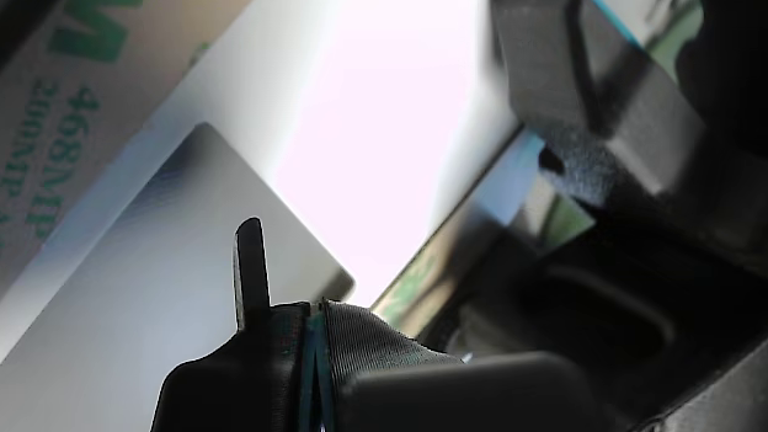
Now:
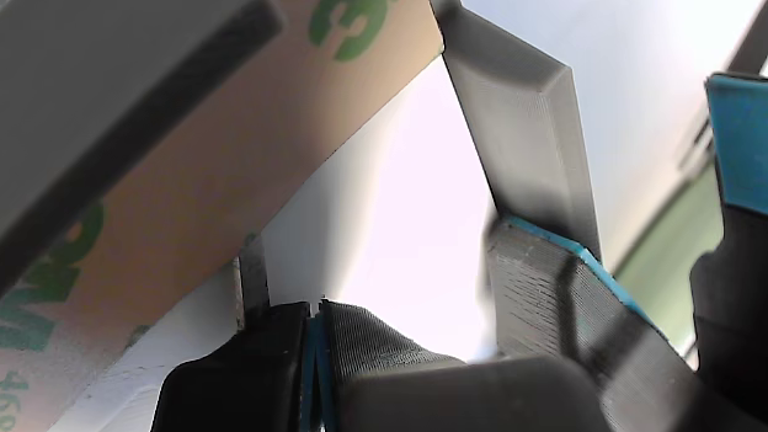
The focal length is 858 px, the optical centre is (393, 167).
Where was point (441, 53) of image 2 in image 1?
out of view
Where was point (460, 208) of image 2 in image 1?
out of view
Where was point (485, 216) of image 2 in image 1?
out of view
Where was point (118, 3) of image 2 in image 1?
out of view
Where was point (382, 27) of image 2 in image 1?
out of view
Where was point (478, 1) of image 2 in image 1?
out of view
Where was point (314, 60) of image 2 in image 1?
out of view
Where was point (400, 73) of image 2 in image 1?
out of view
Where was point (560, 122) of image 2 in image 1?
out of view
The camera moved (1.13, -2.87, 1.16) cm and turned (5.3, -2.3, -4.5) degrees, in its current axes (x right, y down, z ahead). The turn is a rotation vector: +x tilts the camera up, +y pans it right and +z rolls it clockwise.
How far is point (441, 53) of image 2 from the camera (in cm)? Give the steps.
Same point in image 1: out of view, so can't triangulate
Estimated depth ≈ 12.0 cm
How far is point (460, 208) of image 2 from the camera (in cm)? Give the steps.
Same point in image 1: out of view, so can't triangulate
Estimated depth ≈ 14.4 cm
